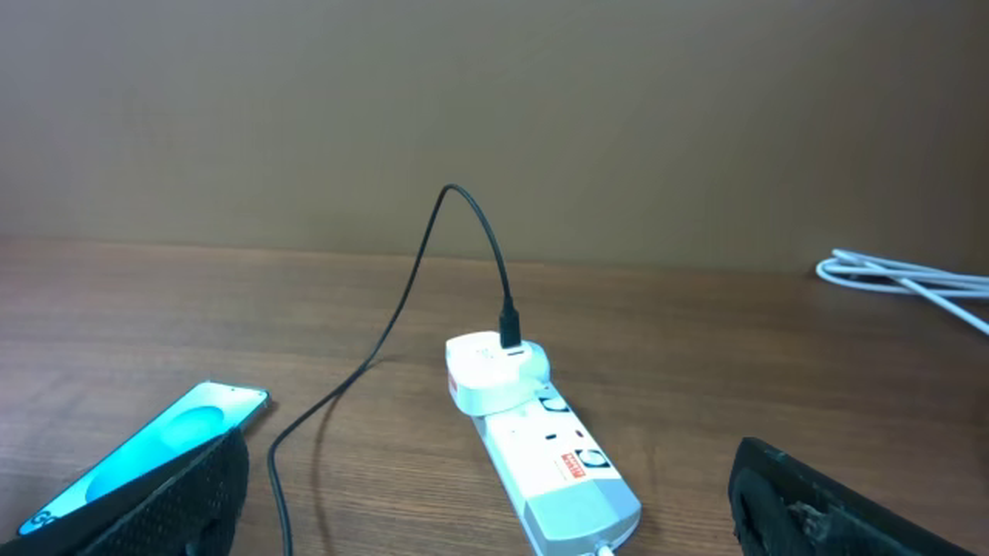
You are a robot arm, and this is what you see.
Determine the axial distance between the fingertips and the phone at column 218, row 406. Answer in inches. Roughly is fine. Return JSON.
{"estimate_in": 9}

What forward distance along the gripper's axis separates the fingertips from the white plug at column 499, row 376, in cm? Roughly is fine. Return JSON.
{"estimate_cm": 21}

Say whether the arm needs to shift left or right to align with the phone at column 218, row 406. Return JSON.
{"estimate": "left"}

